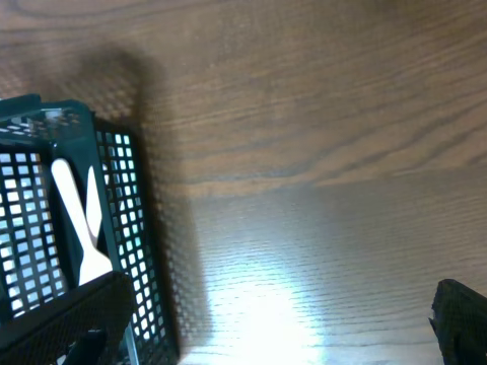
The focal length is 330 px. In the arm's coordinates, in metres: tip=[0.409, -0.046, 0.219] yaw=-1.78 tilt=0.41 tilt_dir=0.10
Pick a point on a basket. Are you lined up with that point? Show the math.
Basket: pixel (137, 203)
Where the gripper would land: (312, 207)
Gap right in the image ≈ -0.169 m
Gap up in the image ≈ 0.004 m
Image right, in the arm's axes = (cos(yaw), sin(yaw)) = (cos(-1.78), sin(-1.78)) = (-0.208, -0.978)
Image up, in the arm's axes = (-sin(yaw), cos(yaw)) = (0.978, -0.208)
Move = gap right × image right + gap up × image up = -0.169 × (-0.208, -0.978) + 0.004 × (0.978, -0.208) = (0.039, 0.164) m
New position = tip + move = (0.409, -0.046) + (0.039, 0.164) = (0.448, 0.118) m
Distance to move = √(0.039² + 0.164²) = 0.169 m
Lined up (within 0.02 m)? 0.169 ≥ 0.02, so no
